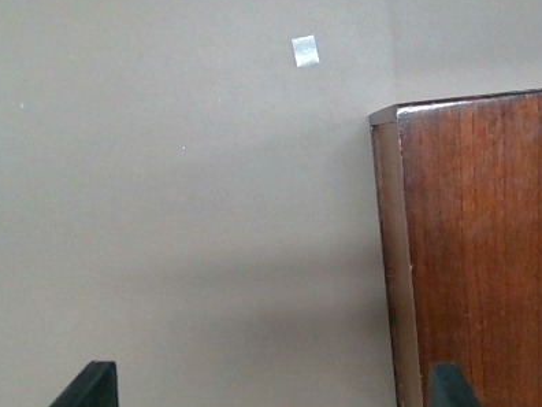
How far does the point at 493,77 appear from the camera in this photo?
1.774ft

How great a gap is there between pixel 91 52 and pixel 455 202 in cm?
41.7

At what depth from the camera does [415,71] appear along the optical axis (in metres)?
0.55

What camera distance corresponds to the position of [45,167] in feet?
1.94

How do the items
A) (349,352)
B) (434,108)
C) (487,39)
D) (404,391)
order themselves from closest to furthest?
(434,108)
(404,391)
(487,39)
(349,352)

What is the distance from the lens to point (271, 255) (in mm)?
582

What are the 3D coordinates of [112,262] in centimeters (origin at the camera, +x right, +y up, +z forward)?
(-17.4, -6.5, 59.8)

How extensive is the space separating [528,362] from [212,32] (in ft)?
1.40

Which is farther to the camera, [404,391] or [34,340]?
[34,340]

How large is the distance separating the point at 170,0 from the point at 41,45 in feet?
0.48

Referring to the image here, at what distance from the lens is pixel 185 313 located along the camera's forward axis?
1.963ft

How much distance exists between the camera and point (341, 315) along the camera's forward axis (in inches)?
22.98

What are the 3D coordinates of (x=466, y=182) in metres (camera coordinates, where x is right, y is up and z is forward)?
(0.132, 0.014, 0.352)

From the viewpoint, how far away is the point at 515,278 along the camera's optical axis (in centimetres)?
35.8

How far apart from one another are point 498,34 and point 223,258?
377 millimetres

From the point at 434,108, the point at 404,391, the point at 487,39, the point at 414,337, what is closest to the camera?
the point at 434,108

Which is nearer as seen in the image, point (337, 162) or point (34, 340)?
point (337, 162)

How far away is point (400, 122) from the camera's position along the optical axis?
351 millimetres

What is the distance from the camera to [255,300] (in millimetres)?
590

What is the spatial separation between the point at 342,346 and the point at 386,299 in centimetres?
7.1

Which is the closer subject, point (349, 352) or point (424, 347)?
point (424, 347)

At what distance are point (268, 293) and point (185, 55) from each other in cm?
27.2

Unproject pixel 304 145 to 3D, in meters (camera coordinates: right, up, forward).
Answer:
(0.036, 0.062, 0.565)
